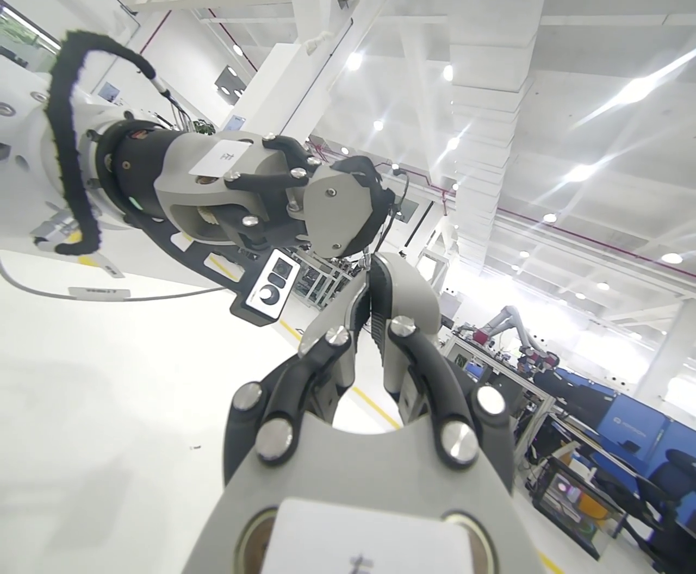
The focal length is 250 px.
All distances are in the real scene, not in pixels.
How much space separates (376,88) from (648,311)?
7.802 m

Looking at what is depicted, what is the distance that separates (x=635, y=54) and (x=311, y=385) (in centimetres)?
504.9

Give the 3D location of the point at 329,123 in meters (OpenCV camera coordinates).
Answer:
(-1.068, -3.893, 6.484)

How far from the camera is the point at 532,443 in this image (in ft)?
9.026

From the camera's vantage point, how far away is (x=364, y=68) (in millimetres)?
5066

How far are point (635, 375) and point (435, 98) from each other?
7.285 metres

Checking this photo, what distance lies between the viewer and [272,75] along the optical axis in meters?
4.323

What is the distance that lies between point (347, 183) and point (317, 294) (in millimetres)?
4167

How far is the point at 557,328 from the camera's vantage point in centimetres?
631.6

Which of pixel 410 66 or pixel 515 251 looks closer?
pixel 410 66

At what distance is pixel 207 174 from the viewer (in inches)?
5.35

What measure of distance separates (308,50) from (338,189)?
585.3 centimetres

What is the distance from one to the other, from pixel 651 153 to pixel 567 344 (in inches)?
178.10

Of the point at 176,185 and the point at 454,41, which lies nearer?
the point at 176,185

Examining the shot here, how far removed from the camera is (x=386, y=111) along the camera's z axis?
5.634 meters

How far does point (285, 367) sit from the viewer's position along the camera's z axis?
3.18 inches

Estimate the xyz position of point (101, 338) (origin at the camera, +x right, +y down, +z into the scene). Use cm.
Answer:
(-39.7, 10.4, 36.0)

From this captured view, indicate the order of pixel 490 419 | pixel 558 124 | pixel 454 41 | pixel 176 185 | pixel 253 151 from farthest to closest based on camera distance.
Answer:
1. pixel 558 124
2. pixel 454 41
3. pixel 253 151
4. pixel 176 185
5. pixel 490 419

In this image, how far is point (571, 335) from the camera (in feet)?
20.320

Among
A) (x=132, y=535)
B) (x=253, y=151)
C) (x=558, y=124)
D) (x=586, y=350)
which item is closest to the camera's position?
(x=253, y=151)

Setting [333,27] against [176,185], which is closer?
[176,185]

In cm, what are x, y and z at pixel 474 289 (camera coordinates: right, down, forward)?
(305.9, 60.2, 698.4)

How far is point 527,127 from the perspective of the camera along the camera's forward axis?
4.304 m
